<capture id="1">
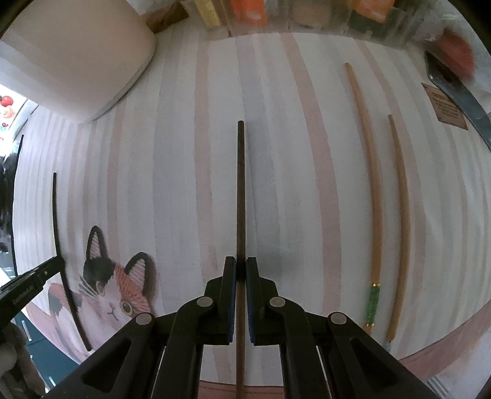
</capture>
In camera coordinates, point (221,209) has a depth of 16.8 centimetres.
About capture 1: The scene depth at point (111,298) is 18.5 centimetres.
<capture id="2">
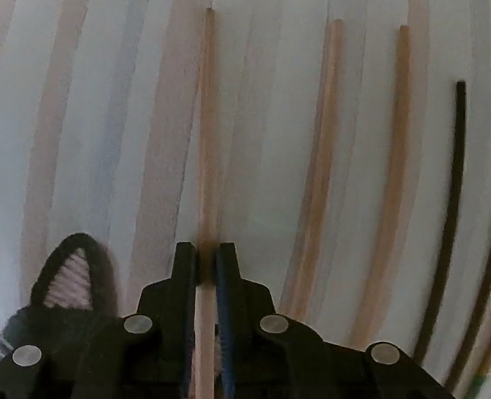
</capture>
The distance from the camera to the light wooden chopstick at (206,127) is 12.6 centimetres.
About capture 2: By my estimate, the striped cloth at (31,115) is 11.8 centimetres from the camera.
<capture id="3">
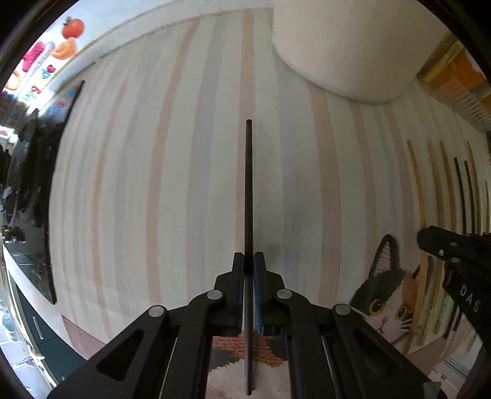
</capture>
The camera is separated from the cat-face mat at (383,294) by 11.1 centimetres.
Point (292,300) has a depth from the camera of 6.8 centimetres.
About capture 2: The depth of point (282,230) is 12.3 centimetres.
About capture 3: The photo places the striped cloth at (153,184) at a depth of 14.0 centimetres.
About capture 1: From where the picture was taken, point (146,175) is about 18.6 centimetres away.
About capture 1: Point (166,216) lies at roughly 17.8 centimetres from the camera.
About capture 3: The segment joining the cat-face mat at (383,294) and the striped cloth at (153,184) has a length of 21.1 centimetres.
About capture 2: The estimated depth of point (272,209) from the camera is 12.2 centimetres.
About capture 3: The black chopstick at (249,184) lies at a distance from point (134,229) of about 10.3 centimetres.
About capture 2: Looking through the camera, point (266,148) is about 12.6 centimetres away.
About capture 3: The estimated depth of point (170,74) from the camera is 15.1 centimetres.
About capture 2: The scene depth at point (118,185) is 12.6 centimetres.
